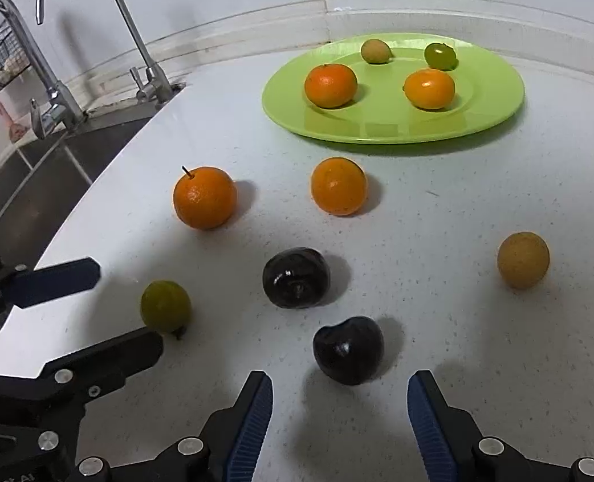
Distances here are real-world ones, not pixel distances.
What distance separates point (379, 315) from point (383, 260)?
31 mm

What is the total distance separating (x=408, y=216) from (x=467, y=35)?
0.908 ft

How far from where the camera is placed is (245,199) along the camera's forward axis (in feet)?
0.752

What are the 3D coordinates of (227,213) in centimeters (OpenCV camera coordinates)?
(-4.2, -1.7, 20.9)

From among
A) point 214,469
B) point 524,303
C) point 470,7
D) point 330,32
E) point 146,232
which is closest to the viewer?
point 214,469

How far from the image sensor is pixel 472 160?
202mm

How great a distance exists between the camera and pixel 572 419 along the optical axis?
97 millimetres

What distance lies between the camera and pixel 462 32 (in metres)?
0.306

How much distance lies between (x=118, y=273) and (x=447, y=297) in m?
0.206

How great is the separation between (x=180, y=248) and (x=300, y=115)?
0.129 meters

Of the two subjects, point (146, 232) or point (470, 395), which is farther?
point (146, 232)

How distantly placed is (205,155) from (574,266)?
27.2 centimetres

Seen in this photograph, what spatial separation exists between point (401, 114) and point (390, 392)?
0.197m

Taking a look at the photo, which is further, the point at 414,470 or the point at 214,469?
the point at 414,470

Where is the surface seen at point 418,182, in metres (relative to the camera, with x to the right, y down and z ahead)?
(0.071, -0.036, 0.200)

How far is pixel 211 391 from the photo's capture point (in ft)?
0.493

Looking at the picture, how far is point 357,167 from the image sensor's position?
18.5 centimetres

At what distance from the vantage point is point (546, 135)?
0.668ft

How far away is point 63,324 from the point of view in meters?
0.209

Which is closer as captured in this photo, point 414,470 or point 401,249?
point 414,470

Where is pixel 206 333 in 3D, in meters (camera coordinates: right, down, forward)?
(-0.047, 0.046, 0.172)

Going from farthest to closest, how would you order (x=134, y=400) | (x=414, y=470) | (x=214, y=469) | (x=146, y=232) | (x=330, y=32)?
(x=330, y=32)
(x=146, y=232)
(x=134, y=400)
(x=414, y=470)
(x=214, y=469)

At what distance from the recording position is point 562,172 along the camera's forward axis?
0.179 meters
